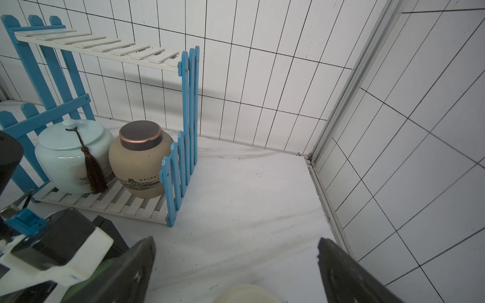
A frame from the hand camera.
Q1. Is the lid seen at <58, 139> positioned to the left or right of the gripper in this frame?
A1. Relative to my fingers, the lid seen at <58, 139> is on my left.

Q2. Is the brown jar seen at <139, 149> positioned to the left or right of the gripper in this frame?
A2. Relative to my fingers, the brown jar seen at <139, 149> is on my left.

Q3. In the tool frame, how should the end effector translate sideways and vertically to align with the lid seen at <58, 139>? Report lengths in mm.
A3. The alignment correction needed for the lid seen at <58, 139> in the tool frame is 324 millimetres left and 30 millimetres down.

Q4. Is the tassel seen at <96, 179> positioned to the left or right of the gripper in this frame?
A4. Relative to my fingers, the tassel seen at <96, 179> is on my left.

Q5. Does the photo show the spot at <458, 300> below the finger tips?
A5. Yes.

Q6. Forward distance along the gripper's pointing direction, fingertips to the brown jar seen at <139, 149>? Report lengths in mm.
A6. In the gripper's forward direction, the gap from the tips to the brown jar seen at <139, 149> measures 210 millimetres.

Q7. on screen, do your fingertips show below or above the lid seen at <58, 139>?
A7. The fingertips appear below the lid seen at <58, 139> in the picture.

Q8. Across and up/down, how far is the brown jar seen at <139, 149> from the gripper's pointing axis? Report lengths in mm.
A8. The alignment correction needed for the brown jar seen at <139, 149> in the end effector's frame is 177 millimetres left and 45 millimetres down.

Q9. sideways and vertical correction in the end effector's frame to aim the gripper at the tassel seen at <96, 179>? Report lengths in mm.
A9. To center the tassel seen at <96, 179> on the tool axis, the gripper moves 275 millimetres left and 105 millimetres down.

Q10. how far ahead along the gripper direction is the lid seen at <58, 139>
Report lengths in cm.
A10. Along the gripper's pointing direction, the lid seen at <58, 139> lies ahead of the fingertips by 21.8 centimetres.

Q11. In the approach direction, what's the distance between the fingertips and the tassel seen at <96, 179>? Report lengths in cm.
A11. Moving straight along its axis, the tool tip reaches the level of the tassel seen at <96, 179> after 20.9 centimetres.

